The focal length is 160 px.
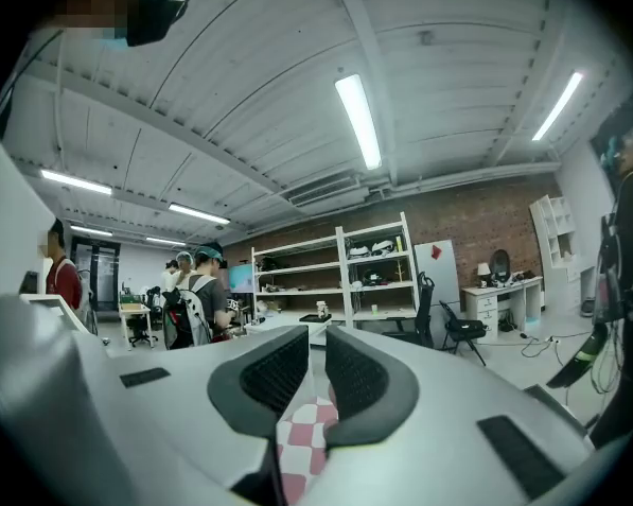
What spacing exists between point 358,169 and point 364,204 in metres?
0.783

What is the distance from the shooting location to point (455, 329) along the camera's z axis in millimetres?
1445

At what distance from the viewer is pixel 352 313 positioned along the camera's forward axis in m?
2.467

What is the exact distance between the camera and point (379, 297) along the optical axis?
9.230 feet

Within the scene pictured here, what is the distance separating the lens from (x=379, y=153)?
1673 mm

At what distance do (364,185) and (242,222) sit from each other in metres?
3.506

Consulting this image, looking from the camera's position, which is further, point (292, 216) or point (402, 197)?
point (292, 216)

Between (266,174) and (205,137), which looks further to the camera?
(266,174)

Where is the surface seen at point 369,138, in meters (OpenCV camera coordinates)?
(0.567, -1.231, 1.472)

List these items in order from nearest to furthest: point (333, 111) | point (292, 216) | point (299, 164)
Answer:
point (333, 111)
point (299, 164)
point (292, 216)

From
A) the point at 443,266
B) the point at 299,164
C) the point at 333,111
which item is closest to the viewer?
the point at 333,111

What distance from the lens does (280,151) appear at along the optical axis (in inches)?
81.16

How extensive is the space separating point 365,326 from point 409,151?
3.118 metres

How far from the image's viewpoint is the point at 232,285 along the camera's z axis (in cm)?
446.6

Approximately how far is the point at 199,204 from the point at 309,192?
256.2 cm

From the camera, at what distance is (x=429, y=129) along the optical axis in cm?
161.8

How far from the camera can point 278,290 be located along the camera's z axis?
3544 millimetres

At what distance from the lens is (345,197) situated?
2.947m

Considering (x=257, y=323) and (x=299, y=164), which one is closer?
(x=257, y=323)

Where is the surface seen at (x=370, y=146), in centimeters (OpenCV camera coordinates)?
(61.2, -120.6, 158.9)

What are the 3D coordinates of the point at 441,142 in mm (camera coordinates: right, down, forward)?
(1898, -1677, 1794)

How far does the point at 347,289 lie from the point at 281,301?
6.010ft

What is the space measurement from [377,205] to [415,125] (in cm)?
166.8
